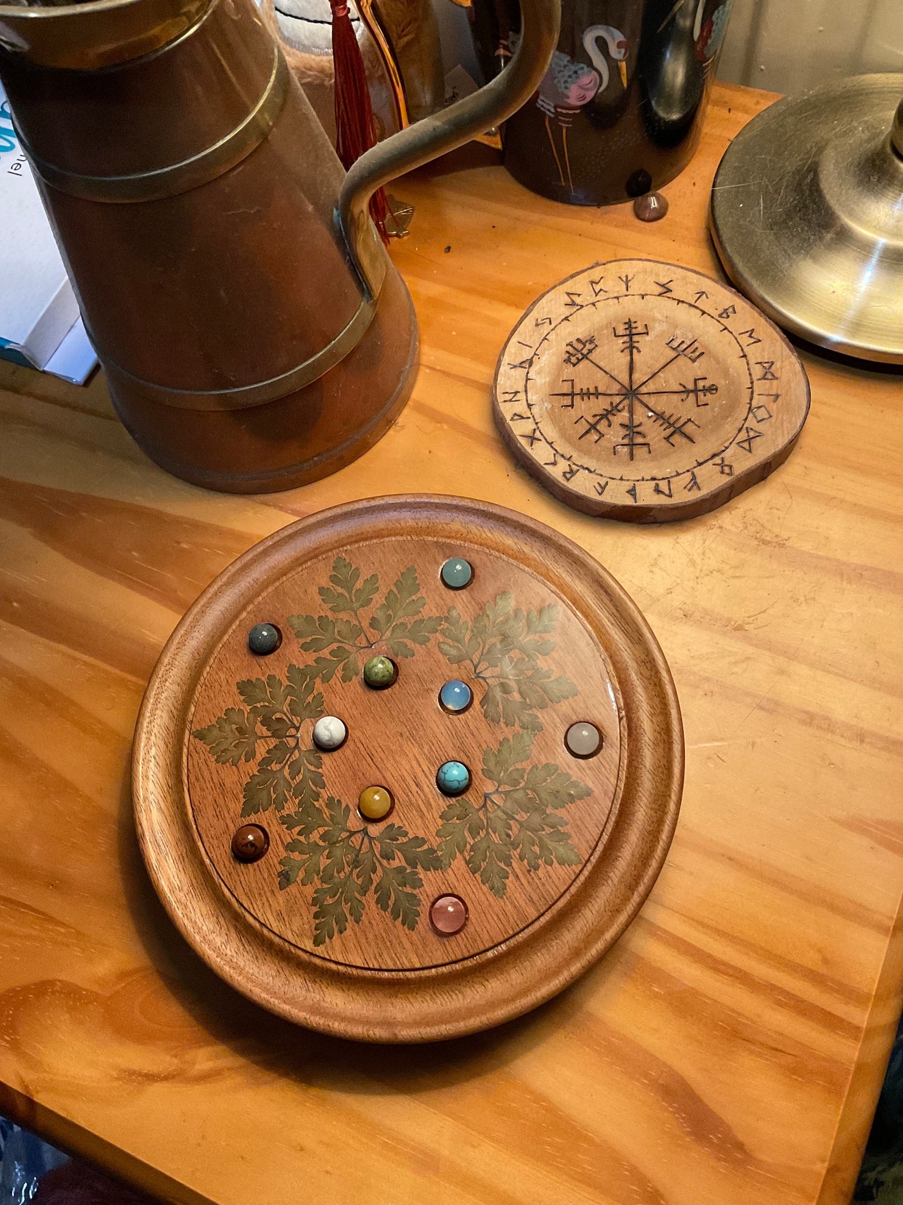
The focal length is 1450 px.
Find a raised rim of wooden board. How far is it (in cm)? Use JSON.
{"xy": [470, 976], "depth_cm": 56.8}
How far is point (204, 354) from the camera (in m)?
0.601
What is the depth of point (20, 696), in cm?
67.7
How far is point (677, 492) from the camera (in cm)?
65.0
